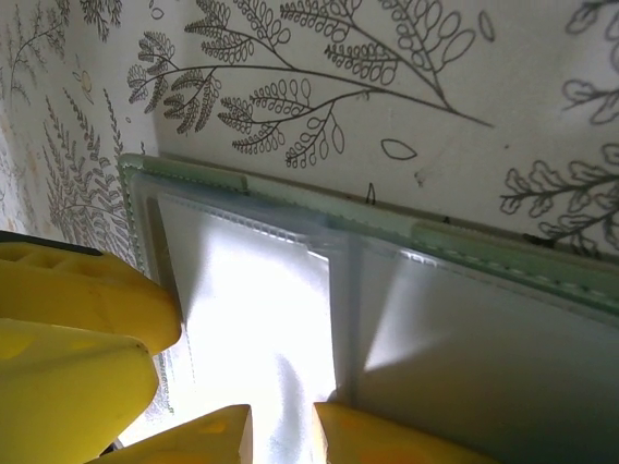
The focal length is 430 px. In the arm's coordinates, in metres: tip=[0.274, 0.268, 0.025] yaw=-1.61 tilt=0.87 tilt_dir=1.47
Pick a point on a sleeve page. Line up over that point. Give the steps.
Sleeve page: at (254, 306)
Going straight down, the gripper lands at: (320, 398)
Error right in the image ~ -0.023 m
Error up in the image ~ 0.016 m
Image right, in the arm's axes = (cos(yaw), sin(yaw)) = (cos(-1.61), sin(-1.61)) = (-0.039, -0.999)
Image up, in the arm's axes = (-sin(yaw), cos(yaw)) = (0.999, -0.039)
Move = error right * image right + error up * image up = -0.023 * (-0.039, -0.999) + 0.016 * (0.999, -0.039) = (0.017, 0.022) m
Target = tip + move = (0.274, 0.268) + (0.017, 0.022) = (0.291, 0.290) m
Length of the move = sqrt(0.017**2 + 0.022**2) = 0.028 m
Lined up before the move (within 0.02 m)? 0.028 >= 0.02, so no
